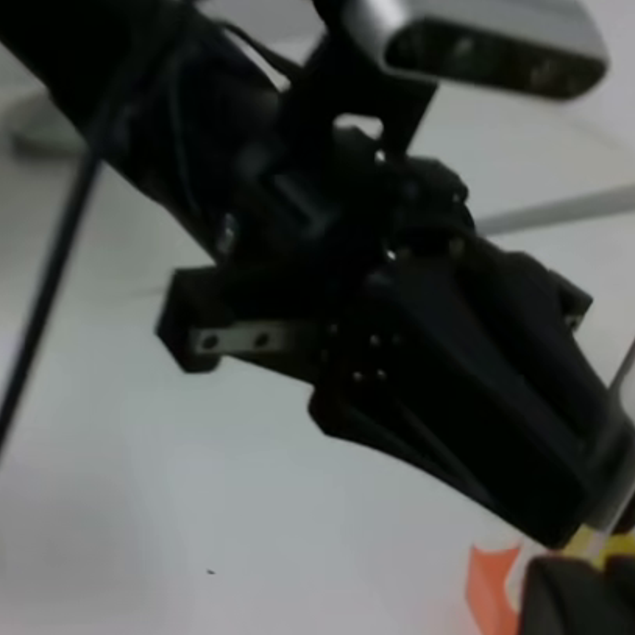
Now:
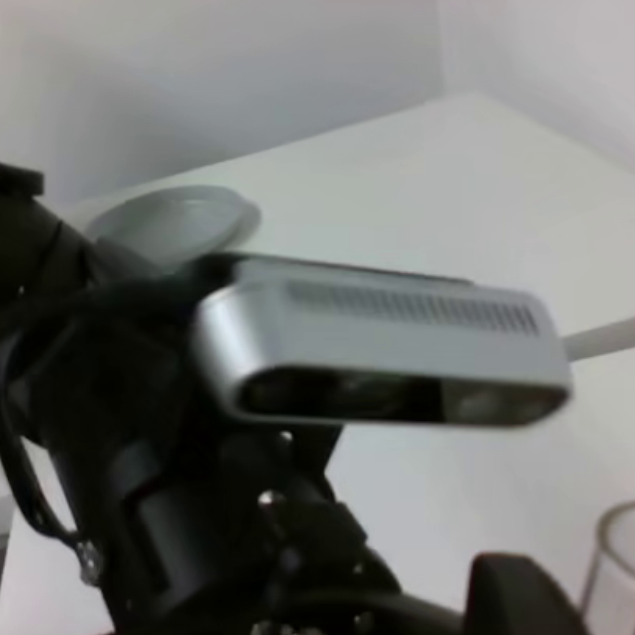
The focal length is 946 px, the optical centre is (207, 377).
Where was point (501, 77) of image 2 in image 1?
hidden
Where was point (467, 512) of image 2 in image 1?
hidden
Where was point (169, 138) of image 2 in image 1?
hidden
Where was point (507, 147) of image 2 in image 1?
hidden
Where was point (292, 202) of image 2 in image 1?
hidden
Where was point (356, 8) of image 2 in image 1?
out of view
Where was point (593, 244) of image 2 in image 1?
[486, 144]
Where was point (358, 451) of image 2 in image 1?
hidden
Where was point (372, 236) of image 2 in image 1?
hidden
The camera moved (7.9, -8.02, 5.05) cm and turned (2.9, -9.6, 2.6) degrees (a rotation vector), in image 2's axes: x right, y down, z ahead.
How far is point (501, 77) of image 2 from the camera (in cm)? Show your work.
Same point in image 1: hidden, so can't triangulate
Estimated depth: about 118.1 cm
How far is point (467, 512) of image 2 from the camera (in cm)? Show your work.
Same point in image 1: hidden, so can't triangulate
Estimated depth: about 56.7 cm
